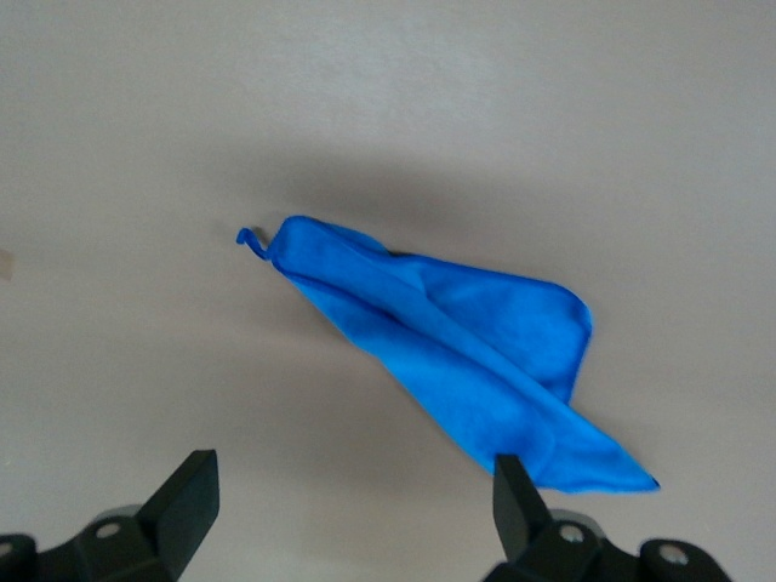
depth at the cloth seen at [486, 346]:
36.1cm
lateral correction for the cloth:
Right
